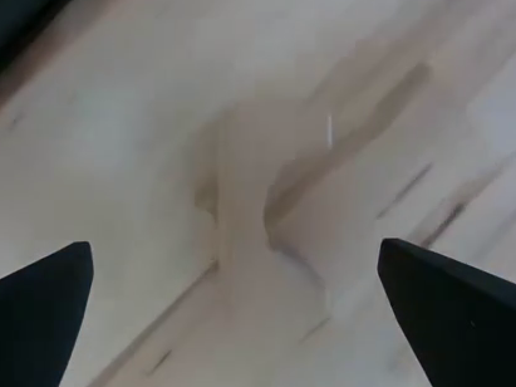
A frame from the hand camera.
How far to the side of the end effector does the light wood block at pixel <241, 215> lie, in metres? 0.005 right
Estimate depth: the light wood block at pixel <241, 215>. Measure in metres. 0.142
